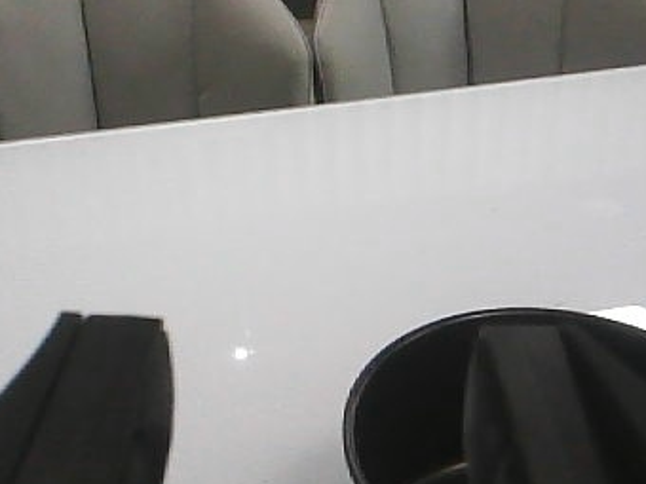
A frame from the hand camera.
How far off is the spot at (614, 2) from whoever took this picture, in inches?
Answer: About 46.7 in from the camera.
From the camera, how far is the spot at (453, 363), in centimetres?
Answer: It's about 45.1 cm away.
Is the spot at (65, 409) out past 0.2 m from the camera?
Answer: no
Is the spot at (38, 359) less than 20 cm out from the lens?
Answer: yes
